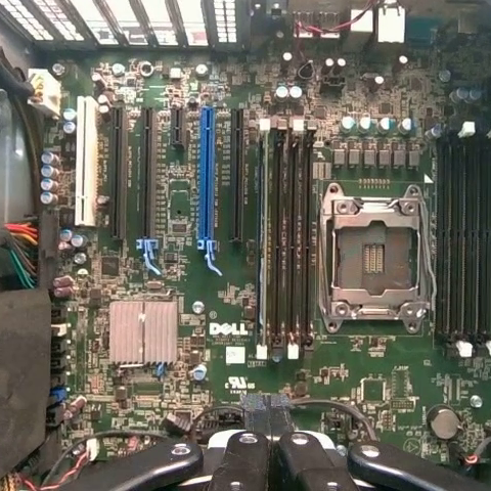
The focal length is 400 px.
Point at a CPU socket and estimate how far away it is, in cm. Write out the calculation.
Position in the image: (373, 242)
Endpoints: (375, 197), (375, 319)
Apparent size = 319 − 197 = 122 px
True size ≈ 8.4 cm
Depth = focal length × true size / apparent size = 400 × 8.4 / 122 = 27.5 cm
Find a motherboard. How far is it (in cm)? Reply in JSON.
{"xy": [278, 212], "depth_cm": 28.0}
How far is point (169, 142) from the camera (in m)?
0.282
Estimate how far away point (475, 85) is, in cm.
28.5
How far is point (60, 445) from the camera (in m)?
0.276
